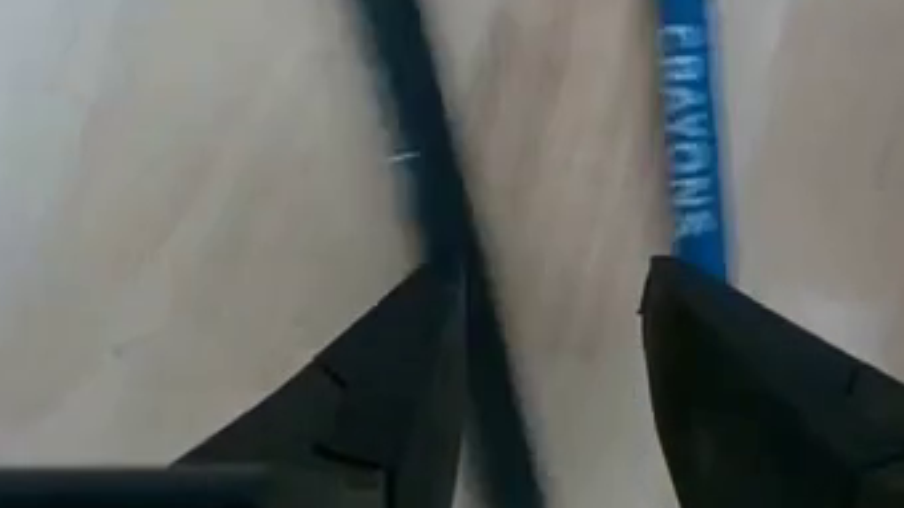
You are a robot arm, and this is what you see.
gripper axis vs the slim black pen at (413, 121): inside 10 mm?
no
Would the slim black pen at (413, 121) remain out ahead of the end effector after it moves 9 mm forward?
yes
